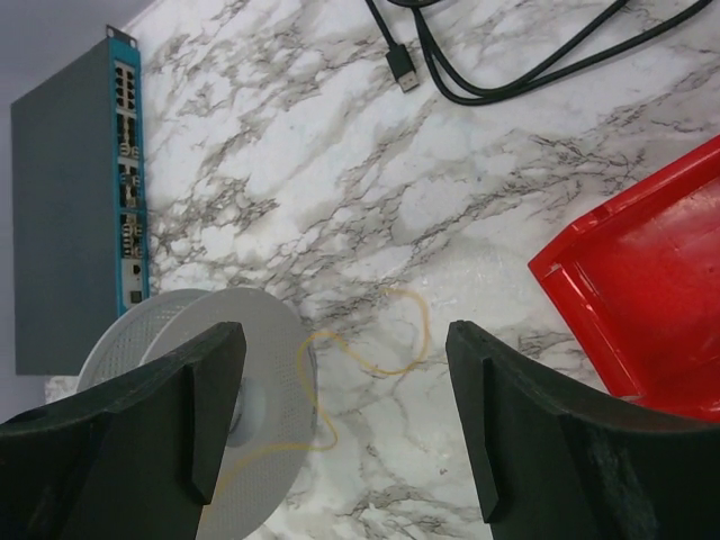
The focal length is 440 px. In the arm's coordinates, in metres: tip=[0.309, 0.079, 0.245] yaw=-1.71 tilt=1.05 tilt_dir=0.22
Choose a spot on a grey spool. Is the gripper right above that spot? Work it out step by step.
Grey spool: pixel (273, 411)
Where the gripper would land: (512, 315)
Gap right in the picture: about -0.193 m
Gap up in the picture: about -0.082 m
Picture right, in the arm's axes = (cos(yaw), sin(yaw)) = (cos(-1.71), sin(-1.71)) = (-0.139, -0.990)
Picture up, in the arm's axes = (-sin(yaw), cos(yaw)) = (0.990, -0.139)
Move = gap right * picture right + gap up * picture up = -0.193 * (-0.139, -0.990) + (-0.082) * (0.990, -0.139) = (-0.054, 0.202) m
Goal = tip + move = (0.309, 0.079) + (-0.054, 0.202) = (0.255, 0.281) m
Length of the move = sqrt((-0.054)^2 + 0.202^2) = 0.209 m
Lined up (within 0.02 m)? 0.209 >= 0.02, so no
